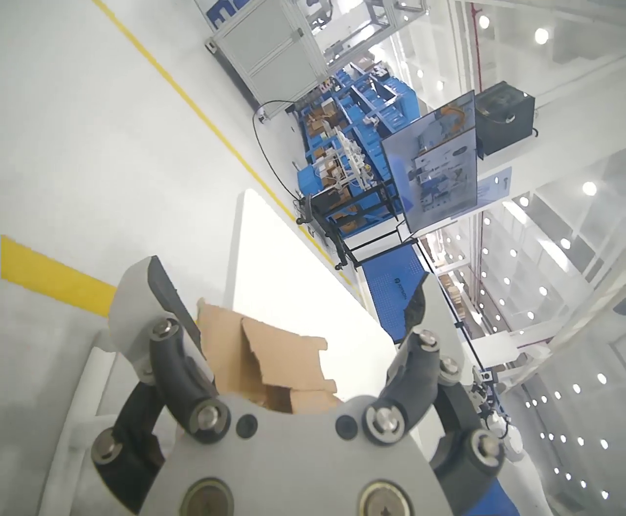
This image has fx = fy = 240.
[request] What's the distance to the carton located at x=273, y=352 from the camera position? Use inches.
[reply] 9
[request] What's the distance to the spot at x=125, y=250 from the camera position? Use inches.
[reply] 31
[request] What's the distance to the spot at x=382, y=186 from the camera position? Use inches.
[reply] 103
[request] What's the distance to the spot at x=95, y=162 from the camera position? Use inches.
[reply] 31
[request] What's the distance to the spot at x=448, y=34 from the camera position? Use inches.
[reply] 152
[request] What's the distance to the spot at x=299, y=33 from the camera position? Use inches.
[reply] 88
